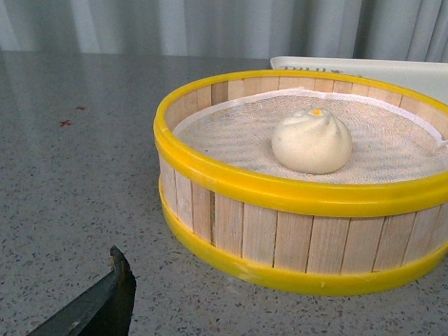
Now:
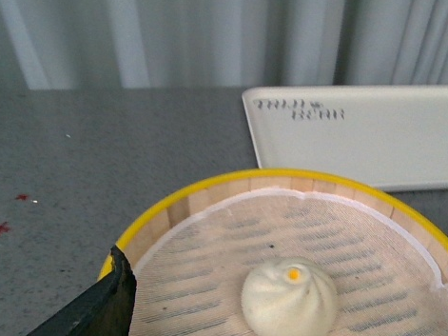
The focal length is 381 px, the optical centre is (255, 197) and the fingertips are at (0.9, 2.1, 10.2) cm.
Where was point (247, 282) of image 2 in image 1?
[277, 125]
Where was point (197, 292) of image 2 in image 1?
[233, 145]
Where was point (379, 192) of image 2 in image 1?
[389, 85]
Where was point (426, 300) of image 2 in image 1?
[429, 160]
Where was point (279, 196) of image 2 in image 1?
[303, 97]
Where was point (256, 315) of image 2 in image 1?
[284, 140]
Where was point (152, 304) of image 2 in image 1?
[196, 148]
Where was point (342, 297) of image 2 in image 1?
[356, 154]
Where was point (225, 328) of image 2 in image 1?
[257, 162]
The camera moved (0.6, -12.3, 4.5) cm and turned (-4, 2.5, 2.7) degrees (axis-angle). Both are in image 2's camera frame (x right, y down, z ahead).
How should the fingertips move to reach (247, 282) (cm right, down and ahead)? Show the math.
Match in image 1: (277, 125)
Lens distortion: small
With the camera's turn undone = (277, 125) rotated by (4, -2.5, -2.7) degrees = (256, 97)
Disparity in y = 97 - 282 = -185 px
Pixels from centre = 97 - 197 = -100 px
Depth = (focal length × move down - pixels from centre × move ahead) / disparity = (381 × (-12.3) - (-100) × 4.5) / (-185) = (-4686.3 - (-450)) / (-185) = -4236.3 / (-185) = 22.9 cm
Right of the camera = (x - centre x) × depth / focal length = (247 - 255) × 22.9 / 381 = -0.5 cm
Down from the camera = (y - centre y) × depth / focal length = (282 - 197) × 22.9 / 381 = 5.1 cm
Offset = (right, down, depth) - fingertips = (-0.5, 5.1, 22.9) - (0.9, 2.1, 10.2) = (-1.4, 3.0, 12.7) cm
Between the fingers? no
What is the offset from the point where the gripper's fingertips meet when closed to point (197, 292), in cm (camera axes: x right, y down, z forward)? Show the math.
Match in image 1: (233, 145)
Lens distortion: small
With the camera's turn undone = (233, 145) rotated by (4, -2.5, -2.7) degrees = (213, 119)
Disparity in y = 119 - 292 = -173 px
Pixels from centre = 119 - 197 = -78 px
Depth = (focal length × move down - pixels from centre × move ahead) / disparity = (381 × (-12.3) - (-78) × 4.5) / (-173) = (-4686.3 - (-351)) / (-173) = -4335.3 / (-173) = 25.1 cm
Right of the camera = (x - centre x) × depth / focal length = (197 - 255) × 25.1 / 381 = -3.8 cm
Down from the camera = (y - centre y) × depth / focal length = (292 - 197) × 25.1 / 381 = 6.3 cm
Offset = (right, down, depth) - fingertips = (-3.8, 6.3, 25.1) - (0.9, 2.1, 10.2) = (-4.7, 4.2, 14.9) cm
Between the fingers? no
